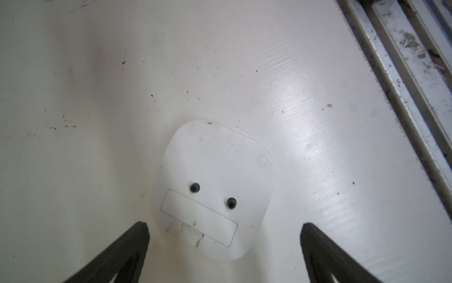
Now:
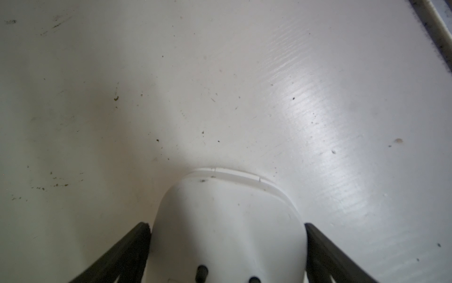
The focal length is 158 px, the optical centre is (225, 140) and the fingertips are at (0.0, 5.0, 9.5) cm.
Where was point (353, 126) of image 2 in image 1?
[298, 93]
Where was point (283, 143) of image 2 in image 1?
[246, 102]
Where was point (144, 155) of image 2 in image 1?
[140, 106]
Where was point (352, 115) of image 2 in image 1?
[297, 85]
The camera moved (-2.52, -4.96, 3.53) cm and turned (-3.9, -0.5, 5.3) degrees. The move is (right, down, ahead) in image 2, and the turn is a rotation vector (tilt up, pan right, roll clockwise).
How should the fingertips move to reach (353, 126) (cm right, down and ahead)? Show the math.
Same point in image 1: (298, 93)
Lens distortion: small
Without the rotation = (298, 93) rotated by (3.9, 0.5, -5.3) degrees = (296, 74)
Parallax in x = 296 - 353 = -57 px
Pixels from centre = 296 - 225 = 71 px
Depth = (focal length · move right - pixels from centre · move ahead) / parallax = (158 · (-2.52) - 71 · 3.53) / (-57) = (-398.16 - 250.63) / (-57) = -648.79 / (-57) = 11.4 cm
Right of the camera = (x - centre x) · depth / focal length = (353 - 225) · 11.4 / 158 = 9.2 cm
Down from the camera = (y - centre y) · depth / focal length = (126 - 140) · 11.4 / 158 = -1.0 cm
Offset = (right, down, depth) - fingertips = (9.2, -1.0, 11.4) - (0.0, 5.0, 9.5) = (9.2, -6.0, 1.9) cm
Between the fingers? no
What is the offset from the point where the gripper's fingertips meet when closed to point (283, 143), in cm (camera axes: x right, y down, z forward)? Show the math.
Same point in image 1: (246, 102)
Lens distortion: small, but non-square pixels can throw off triangulation
Depth ≈ 12.0 cm
Right of the camera = (x - centre x) · depth / focal length = (283 - 225) · 12.0 / 158 = 4.4 cm
Down from the camera = (y - centre y) · depth / focal length = (143 - 140) · 12.0 / 158 = 0.2 cm
Offset = (right, down, depth) - fingertips = (4.4, 0.2, 12.0) - (0.0, 5.0, 9.5) = (4.4, -4.8, 2.5) cm
Between the fingers? no
